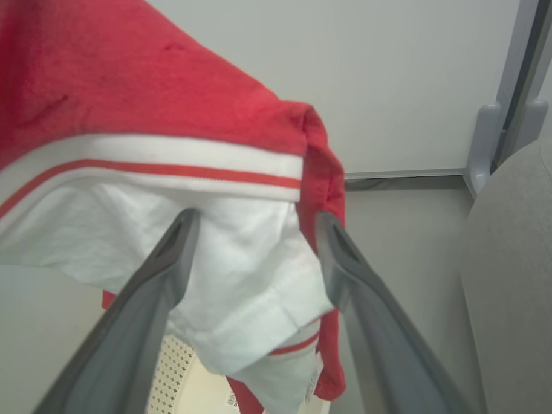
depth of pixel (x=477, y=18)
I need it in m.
~0.499m
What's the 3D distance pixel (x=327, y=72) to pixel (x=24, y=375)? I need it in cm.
~92.4cm
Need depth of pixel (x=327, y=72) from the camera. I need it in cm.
~60.5cm
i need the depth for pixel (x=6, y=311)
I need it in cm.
~74.0cm
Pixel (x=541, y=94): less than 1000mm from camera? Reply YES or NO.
YES
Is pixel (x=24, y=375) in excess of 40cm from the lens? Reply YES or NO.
YES
